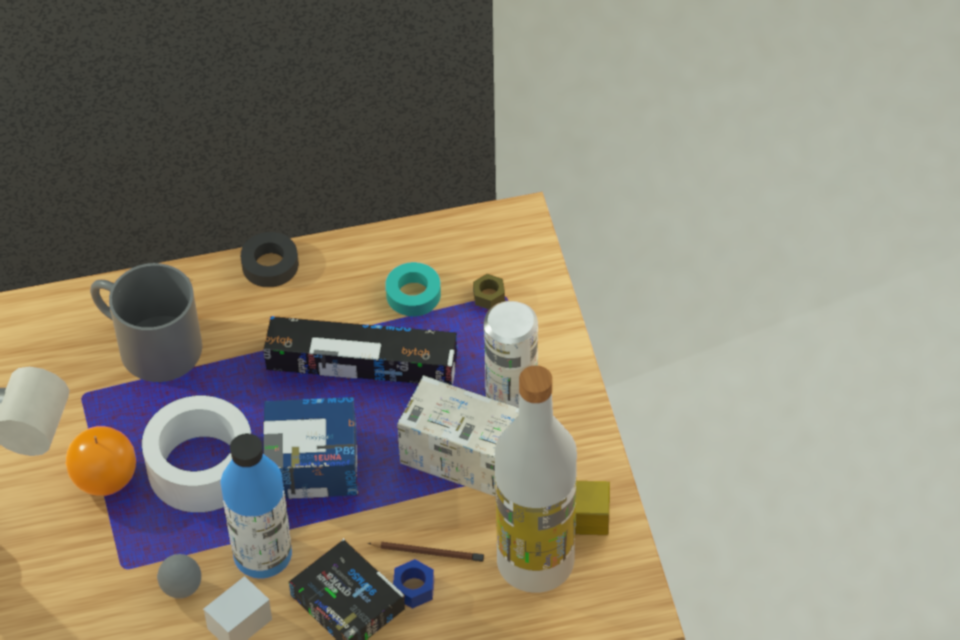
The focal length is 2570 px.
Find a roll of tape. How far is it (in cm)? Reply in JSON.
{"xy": [272, 272], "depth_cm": 272.4}
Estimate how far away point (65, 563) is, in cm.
253.1
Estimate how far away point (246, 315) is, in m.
2.714
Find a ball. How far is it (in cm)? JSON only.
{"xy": [179, 576], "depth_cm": 247.4}
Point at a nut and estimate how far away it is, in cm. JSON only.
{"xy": [415, 572], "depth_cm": 250.5}
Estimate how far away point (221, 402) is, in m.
2.587
